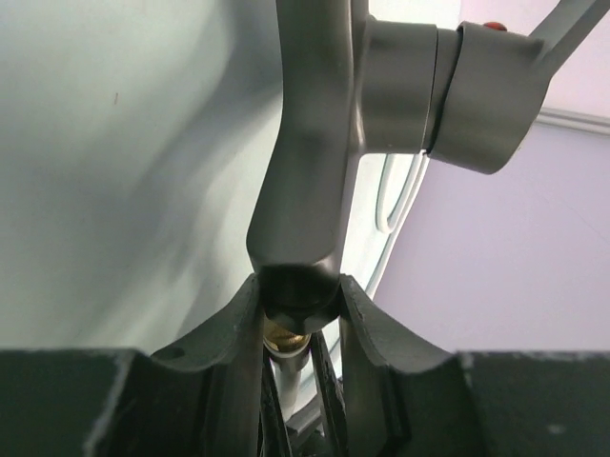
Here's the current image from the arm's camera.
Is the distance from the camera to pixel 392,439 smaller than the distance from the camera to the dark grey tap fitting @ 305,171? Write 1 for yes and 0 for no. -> 1
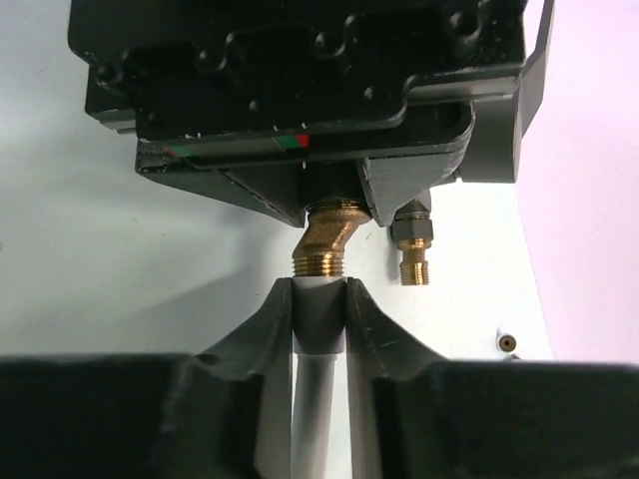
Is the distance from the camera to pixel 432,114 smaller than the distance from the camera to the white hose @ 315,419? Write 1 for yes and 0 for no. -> 1
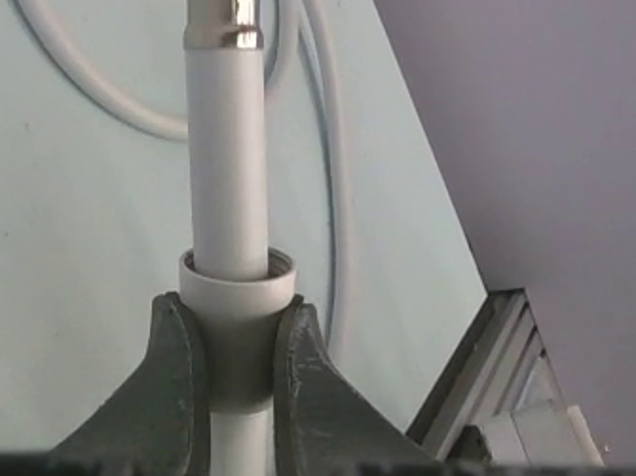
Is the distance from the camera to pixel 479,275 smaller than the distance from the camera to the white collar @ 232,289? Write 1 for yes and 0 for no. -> 0
